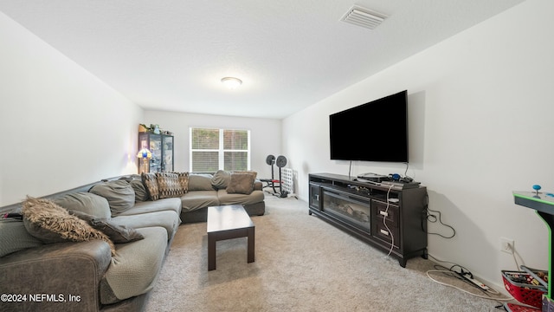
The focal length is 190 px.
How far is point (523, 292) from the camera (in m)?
1.353
